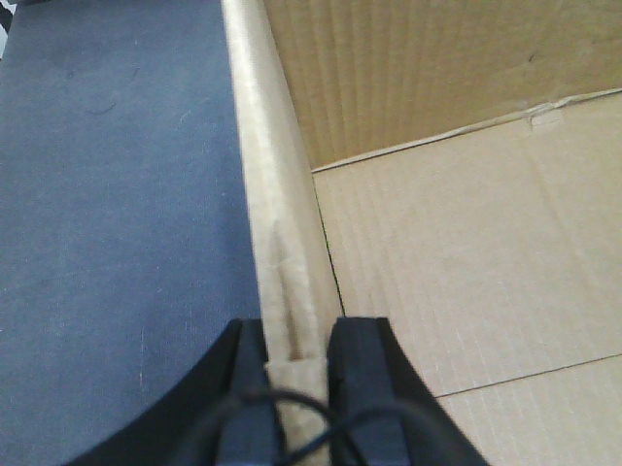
**Along the viewing direction, how far away is the spot at <142, 128>?**
The camera is 23.9 inches from the spot at <142, 128>.

**How far back from the lens is the spot at <36, 240>?**
Maybe 21.3 inches.

**Which would the camera see as farther away: the spot at <258, 388> or the spot at <522, 180>?**
The spot at <522, 180>.

**The spot at <538, 71> is how far from the camera?**
That's 11.2 inches.

**Which has the lower depth value, the spot at <334, 306> or the spot at <71, 211>?**
The spot at <334, 306>, it seems.

**distance from the spot at <71, 211> to the spot at <36, 240>?**
Best guess: 1.9 inches.

**Estimate the real-world distance between the spot at <142, 128> and the spot at <522, 180>.**
It's about 18.1 inches.

